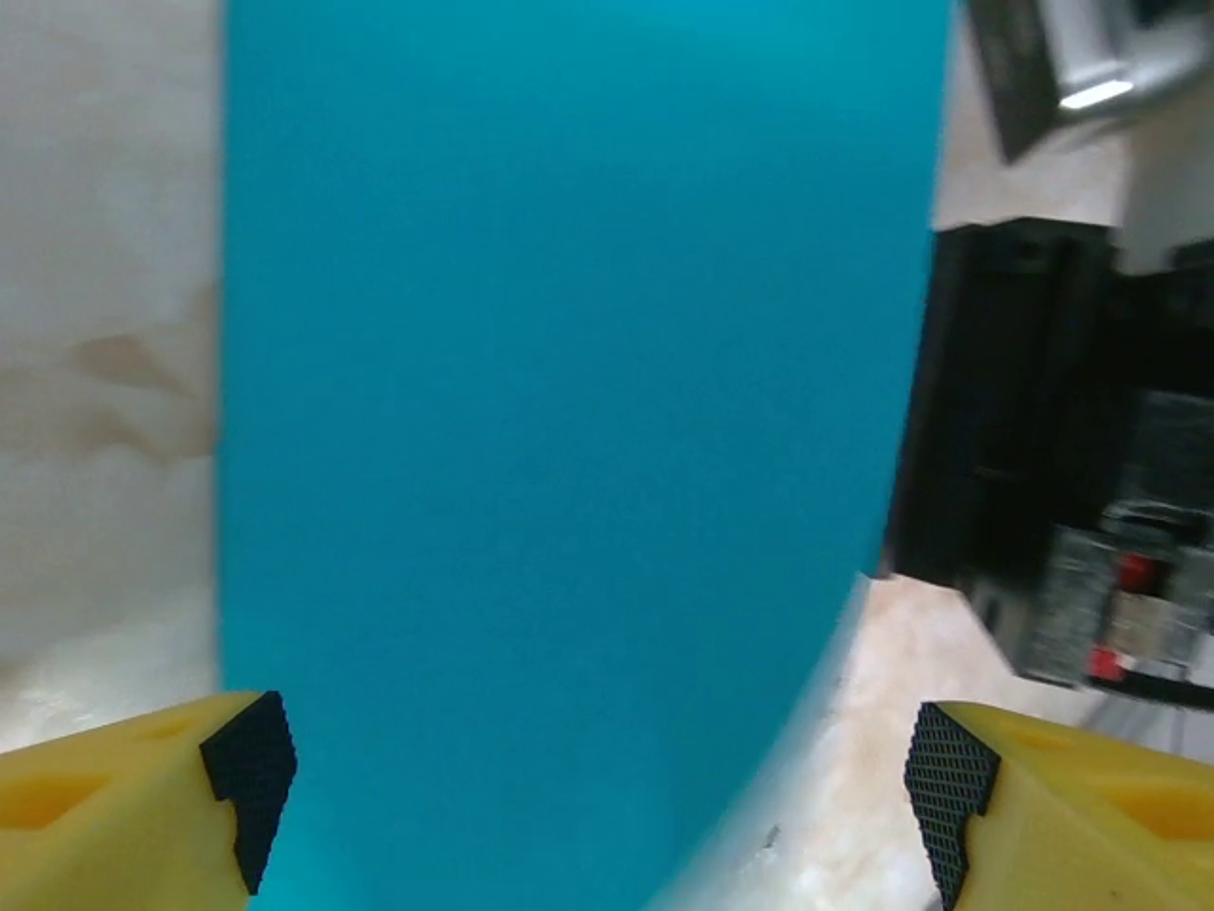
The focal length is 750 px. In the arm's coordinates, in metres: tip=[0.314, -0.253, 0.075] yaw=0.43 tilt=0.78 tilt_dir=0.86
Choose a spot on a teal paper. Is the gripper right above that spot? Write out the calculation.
Teal paper: at (575, 266)
Where the gripper would land: (383, 607)
Gap right in the picture ≈ 0.043 m
Gap up in the picture ≈ 0.064 m
Picture right, in the arm's axes = (cos(yaw), sin(yaw)) = (cos(0.43), sin(0.43)) = (0.909, 0.417)
Picture up, in the arm's axes = (-sin(yaw), cos(yaw)) = (-0.417, 0.909)
Move = gap right × picture right + gap up × picture up = 0.043 × (0.909, 0.417) + 0.064 × (-0.417, 0.909) = (0.012, 0.076) m
Goal = tip + move = (0.314, -0.253) + (0.012, 0.076) = (0.326, -0.177) m
Distance to move = √(0.012² + 0.076²) = 0.077 m
Lined up (within 0.02 m)? 0.077 ≥ 0.02, so no
